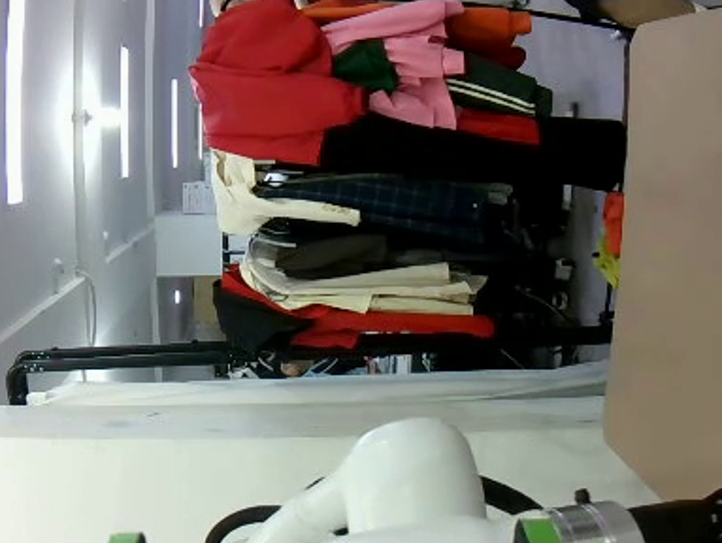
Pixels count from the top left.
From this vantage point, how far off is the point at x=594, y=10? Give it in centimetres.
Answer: 175.7 centimetres
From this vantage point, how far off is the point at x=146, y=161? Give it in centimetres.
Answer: 538.6 centimetres
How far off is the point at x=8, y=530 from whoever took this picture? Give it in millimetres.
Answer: 1764 millimetres
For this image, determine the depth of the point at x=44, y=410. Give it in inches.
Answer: 78.6 inches
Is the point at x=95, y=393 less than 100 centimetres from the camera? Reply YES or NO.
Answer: NO
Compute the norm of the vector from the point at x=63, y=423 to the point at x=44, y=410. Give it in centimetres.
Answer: 16.9 centimetres
